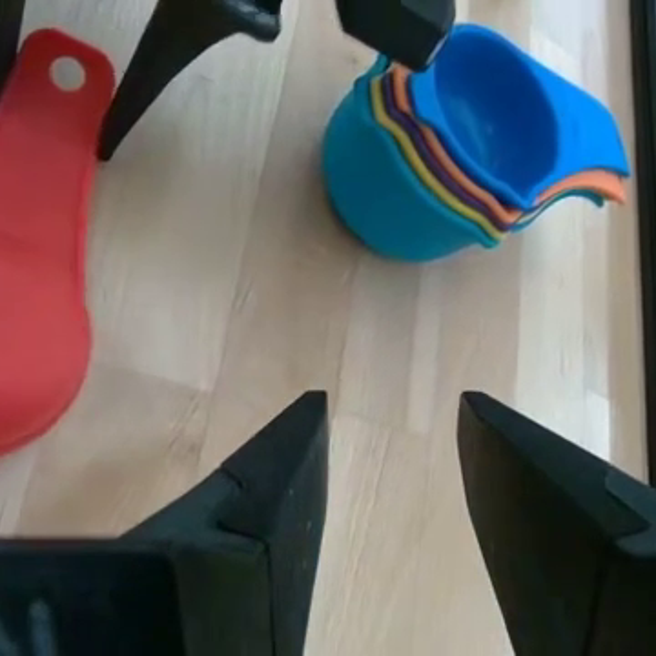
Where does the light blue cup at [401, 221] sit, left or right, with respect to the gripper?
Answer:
Relative to the gripper, the light blue cup at [401, 221] is on the right.
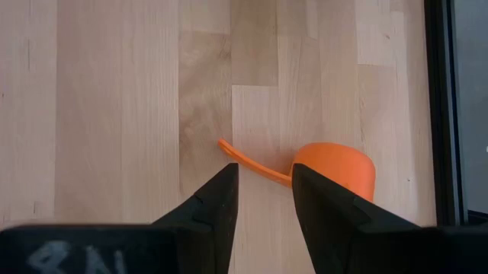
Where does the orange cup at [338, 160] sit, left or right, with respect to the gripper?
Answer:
Relative to the gripper, the orange cup at [338, 160] is on the right.
